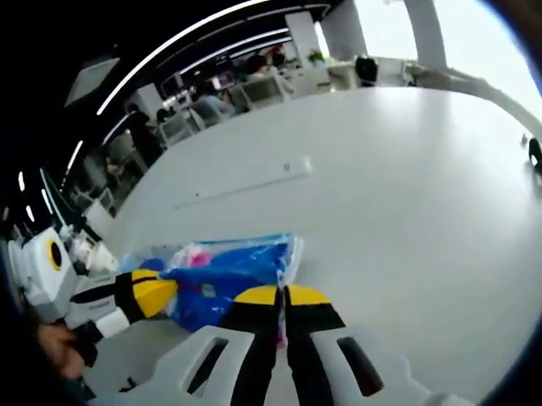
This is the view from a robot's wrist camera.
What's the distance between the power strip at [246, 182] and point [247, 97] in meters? 1.818 m
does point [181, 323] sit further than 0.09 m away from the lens yes
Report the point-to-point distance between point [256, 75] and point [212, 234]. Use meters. 1.853 m
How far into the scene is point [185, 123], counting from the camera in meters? 2.368 m
